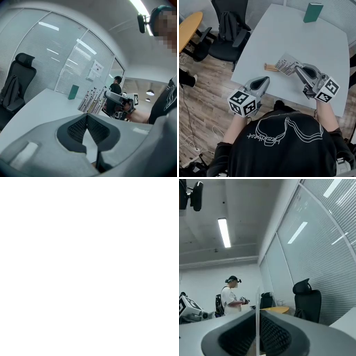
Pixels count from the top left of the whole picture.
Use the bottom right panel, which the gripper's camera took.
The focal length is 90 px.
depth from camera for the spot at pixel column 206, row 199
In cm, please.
178.7 cm
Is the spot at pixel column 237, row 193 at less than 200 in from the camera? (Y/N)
Y
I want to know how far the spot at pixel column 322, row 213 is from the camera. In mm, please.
830 mm
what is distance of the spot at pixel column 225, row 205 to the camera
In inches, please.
85.9 in
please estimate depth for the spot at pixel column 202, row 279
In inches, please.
127.1 in
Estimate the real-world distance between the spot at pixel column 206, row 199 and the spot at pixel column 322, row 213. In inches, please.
114.2 in
